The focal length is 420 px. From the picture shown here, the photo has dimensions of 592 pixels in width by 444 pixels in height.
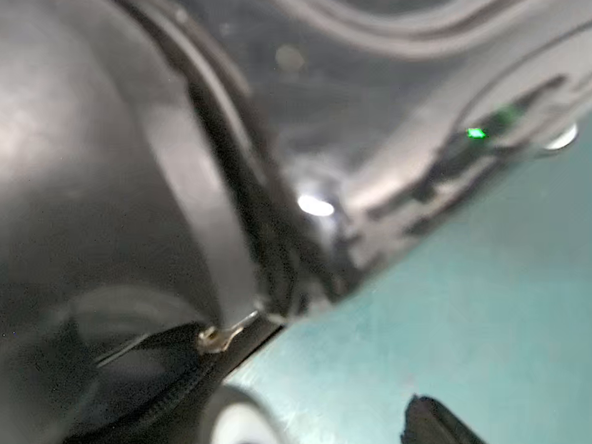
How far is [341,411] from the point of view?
268mm

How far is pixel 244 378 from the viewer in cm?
24.5

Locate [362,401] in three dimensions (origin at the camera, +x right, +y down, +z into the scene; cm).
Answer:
(3.7, 10.1, 27.4)

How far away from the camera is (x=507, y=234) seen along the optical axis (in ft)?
1.10

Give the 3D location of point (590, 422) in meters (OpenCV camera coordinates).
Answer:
(0.199, 0.128, 0.341)

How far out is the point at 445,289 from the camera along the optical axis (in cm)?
30.8

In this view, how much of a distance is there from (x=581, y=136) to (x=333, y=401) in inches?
11.29

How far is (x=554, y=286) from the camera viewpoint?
1.134 feet

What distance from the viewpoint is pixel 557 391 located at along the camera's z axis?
33.4cm

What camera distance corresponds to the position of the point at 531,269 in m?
0.34

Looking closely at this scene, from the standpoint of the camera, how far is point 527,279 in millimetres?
337

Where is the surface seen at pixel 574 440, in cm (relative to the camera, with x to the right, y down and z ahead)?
(18.5, 13.8, 33.4)

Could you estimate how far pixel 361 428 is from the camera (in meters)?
0.27
